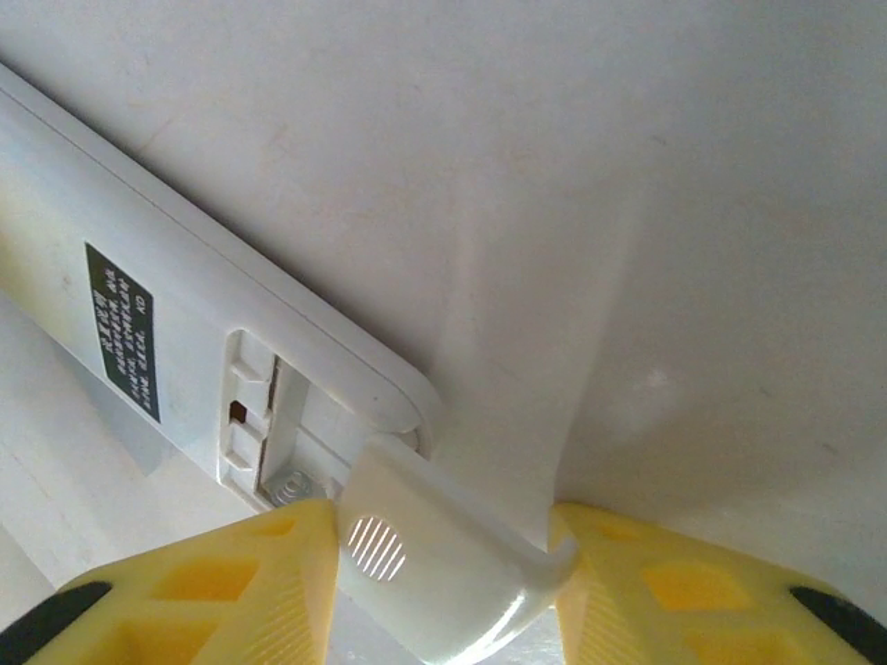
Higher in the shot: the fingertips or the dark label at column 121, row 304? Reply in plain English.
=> In the shot, the dark label at column 121, row 304 appears higher than the fingertips.
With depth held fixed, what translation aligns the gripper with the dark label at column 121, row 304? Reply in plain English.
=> The gripper is lined up with the dark label at column 121, row 304 once it moves 5.7 cm to the left and 3.4 cm up.
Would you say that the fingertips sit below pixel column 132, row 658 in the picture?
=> No.
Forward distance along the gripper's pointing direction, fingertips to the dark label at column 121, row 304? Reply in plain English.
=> The fingertips would come level with the dark label at column 121, row 304 after a forward move of 1.7 cm.
